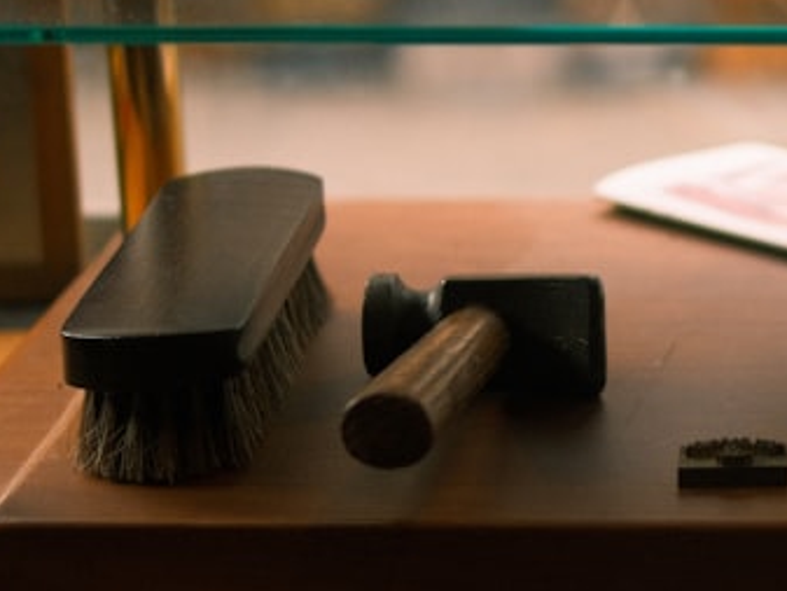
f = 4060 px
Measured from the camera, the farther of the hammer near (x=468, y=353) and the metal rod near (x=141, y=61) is the metal rod.
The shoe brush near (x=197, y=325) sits 1.59 meters from the camera.
